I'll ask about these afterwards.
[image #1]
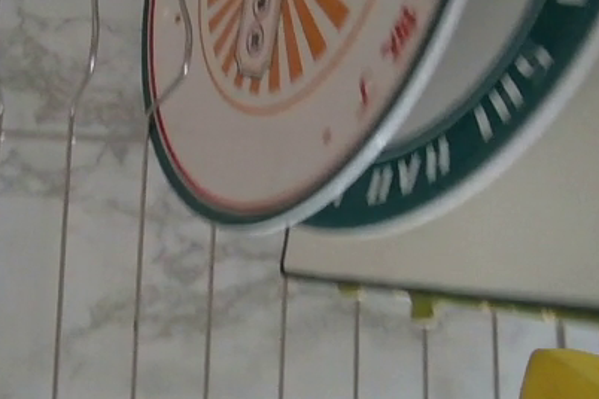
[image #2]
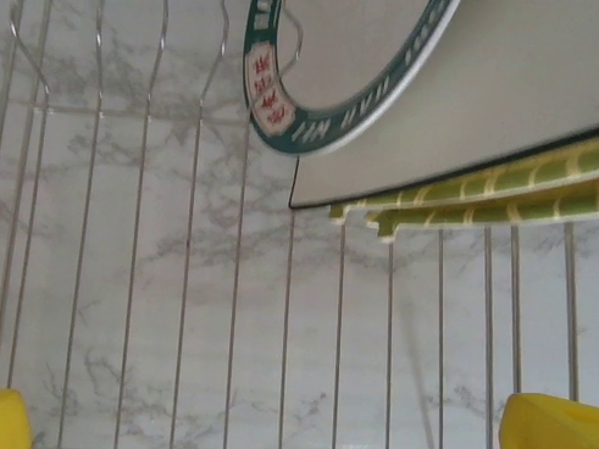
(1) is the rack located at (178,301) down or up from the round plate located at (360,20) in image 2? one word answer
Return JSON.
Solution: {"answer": "down"}
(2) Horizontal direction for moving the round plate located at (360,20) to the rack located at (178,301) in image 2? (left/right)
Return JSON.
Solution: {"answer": "left"}
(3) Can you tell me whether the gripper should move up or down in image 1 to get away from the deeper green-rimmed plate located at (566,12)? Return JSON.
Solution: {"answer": "down"}
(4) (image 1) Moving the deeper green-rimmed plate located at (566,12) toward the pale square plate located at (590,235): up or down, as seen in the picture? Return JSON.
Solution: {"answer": "down"}
